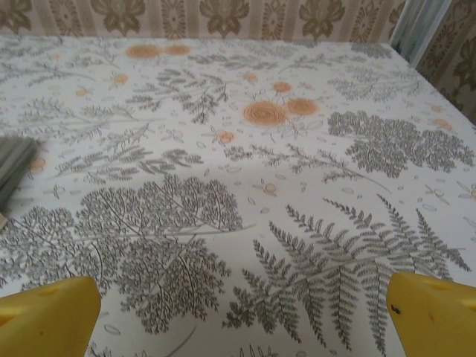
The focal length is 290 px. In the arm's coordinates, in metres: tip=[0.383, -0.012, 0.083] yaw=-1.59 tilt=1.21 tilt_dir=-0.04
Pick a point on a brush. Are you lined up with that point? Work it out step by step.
Brush: at (13, 167)
Going straight down, the gripper lands at: (234, 348)
Offset right in the image ≈ -0.157 m
Offset up in the image ≈ 0.109 m
Image right, in the arm's axes = (cos(yaw), sin(yaw)) = (cos(-1.59), sin(-1.59)) = (-0.019, -1.000)
Image up, in the arm's axes = (-sin(yaw), cos(yaw)) = (1.000, -0.019)
Move = offset right × image right + offset up × image up = -0.157 × (-0.019, -1.000) + 0.109 × (1.000, -0.019) = (0.112, 0.155) m
New position = tip + move = (0.383, -0.012) + (0.112, 0.155) = (0.495, 0.143) m
Distance to move = √(0.112² + 0.155²) = 0.191 m
Lined up (within 0.02 m)? 0.191 ≥ 0.02, so no
